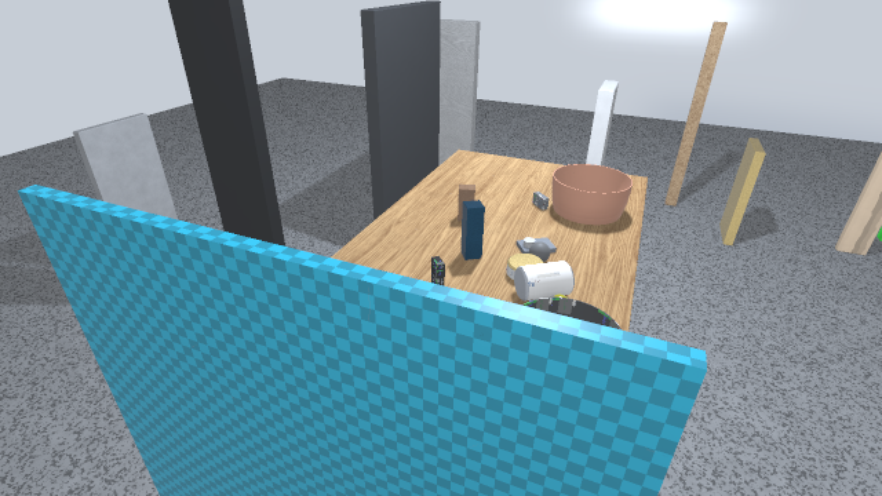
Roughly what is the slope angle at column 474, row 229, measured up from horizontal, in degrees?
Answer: roughly 90°
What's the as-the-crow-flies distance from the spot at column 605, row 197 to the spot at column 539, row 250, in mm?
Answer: roughly 292 mm
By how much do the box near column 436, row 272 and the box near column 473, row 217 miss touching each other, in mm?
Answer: roughly 118 mm
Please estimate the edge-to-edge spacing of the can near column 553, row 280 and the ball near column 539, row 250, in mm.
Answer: roughly 68 mm
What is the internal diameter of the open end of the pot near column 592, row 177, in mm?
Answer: roughly 215 mm
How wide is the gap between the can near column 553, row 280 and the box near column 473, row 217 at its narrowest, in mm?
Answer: roughly 139 mm
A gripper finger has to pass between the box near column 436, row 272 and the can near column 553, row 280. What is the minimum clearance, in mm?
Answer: roughly 153 mm
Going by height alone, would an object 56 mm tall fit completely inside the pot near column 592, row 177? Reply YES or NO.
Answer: YES
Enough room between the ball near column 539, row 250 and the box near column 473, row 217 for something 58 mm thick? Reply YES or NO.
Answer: YES
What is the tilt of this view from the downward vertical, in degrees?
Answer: roughly 60°
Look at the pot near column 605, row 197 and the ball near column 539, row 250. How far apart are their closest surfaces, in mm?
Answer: roughly 219 mm
